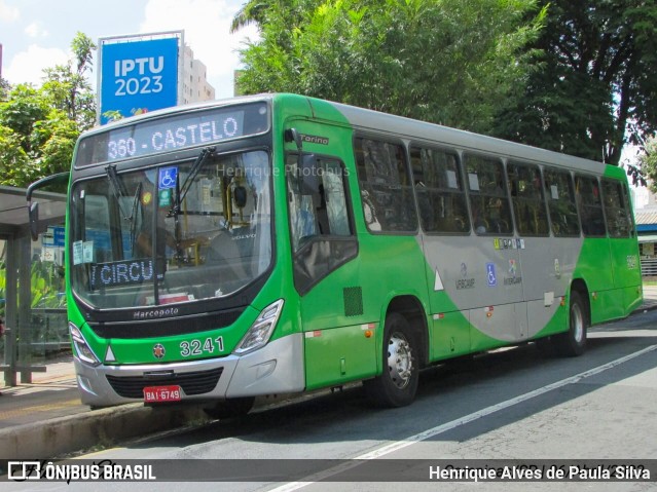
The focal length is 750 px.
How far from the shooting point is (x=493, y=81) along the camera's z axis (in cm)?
1543

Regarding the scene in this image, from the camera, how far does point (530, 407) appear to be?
27.6ft

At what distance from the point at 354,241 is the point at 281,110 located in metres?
1.65

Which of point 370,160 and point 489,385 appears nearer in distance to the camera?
point 370,160

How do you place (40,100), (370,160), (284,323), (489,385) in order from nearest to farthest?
1. (284,323)
2. (370,160)
3. (489,385)
4. (40,100)

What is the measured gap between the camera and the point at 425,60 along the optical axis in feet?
47.5

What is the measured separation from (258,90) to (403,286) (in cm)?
707

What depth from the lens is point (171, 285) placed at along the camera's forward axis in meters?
7.37

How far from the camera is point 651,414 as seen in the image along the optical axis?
26.0ft

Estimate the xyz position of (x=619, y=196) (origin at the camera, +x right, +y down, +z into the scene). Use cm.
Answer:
(601, -102, 1548)

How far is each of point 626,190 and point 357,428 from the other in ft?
34.8

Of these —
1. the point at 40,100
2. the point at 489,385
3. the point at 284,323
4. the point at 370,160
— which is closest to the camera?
the point at 284,323

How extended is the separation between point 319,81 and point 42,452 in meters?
8.49

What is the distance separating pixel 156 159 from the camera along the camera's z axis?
7685mm

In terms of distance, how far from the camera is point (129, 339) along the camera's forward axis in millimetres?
7466

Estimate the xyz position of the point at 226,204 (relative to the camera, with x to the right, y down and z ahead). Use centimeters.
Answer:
(-99, -40, 730)

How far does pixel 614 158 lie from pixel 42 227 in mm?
17669

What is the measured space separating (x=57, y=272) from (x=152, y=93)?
14.0ft

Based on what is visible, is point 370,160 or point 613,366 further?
point 613,366

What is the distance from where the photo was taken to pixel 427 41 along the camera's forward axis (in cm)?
1418

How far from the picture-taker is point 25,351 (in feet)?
36.7

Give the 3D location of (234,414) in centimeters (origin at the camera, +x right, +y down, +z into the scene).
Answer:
(-114, 205, 911)

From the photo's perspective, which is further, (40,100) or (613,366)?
(40,100)
